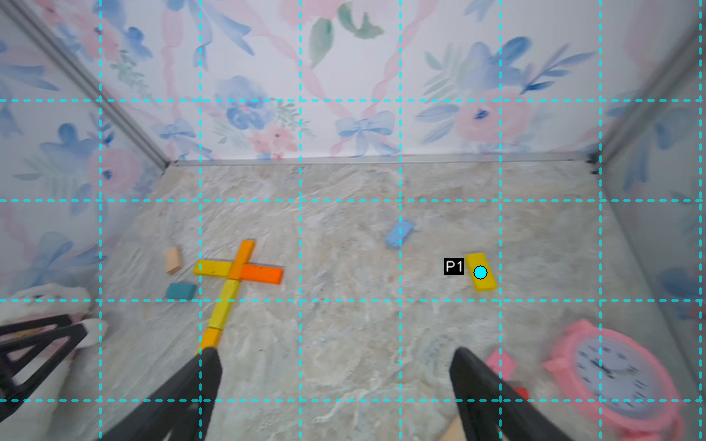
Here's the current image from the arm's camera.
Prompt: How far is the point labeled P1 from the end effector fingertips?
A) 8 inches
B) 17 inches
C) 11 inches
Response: B) 17 inches

